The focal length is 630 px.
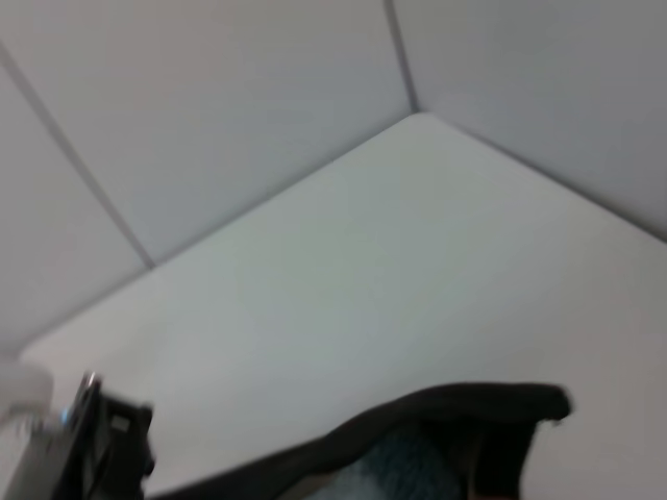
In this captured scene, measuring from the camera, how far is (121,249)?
745mm

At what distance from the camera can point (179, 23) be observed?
2.148 feet

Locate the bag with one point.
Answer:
[438,411]

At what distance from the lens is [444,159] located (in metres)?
0.734

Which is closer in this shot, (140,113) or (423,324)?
(423,324)

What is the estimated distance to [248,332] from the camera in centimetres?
63.3

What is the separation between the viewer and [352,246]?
67.6 cm

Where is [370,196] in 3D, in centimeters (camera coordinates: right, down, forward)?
(3.5, -6.4, 72.9)

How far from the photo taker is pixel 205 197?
2.506 feet

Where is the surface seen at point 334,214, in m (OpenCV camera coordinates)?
(-0.007, -0.043, 0.729)

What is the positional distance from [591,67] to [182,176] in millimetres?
449

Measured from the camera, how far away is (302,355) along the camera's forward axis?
0.586 metres

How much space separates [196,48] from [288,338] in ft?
1.061

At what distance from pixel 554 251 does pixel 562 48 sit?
0.175 metres

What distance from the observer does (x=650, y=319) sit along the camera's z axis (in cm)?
49.2

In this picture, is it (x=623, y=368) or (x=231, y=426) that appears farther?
(x=231, y=426)

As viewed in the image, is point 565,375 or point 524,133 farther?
point 524,133

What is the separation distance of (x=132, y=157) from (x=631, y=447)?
1.822ft
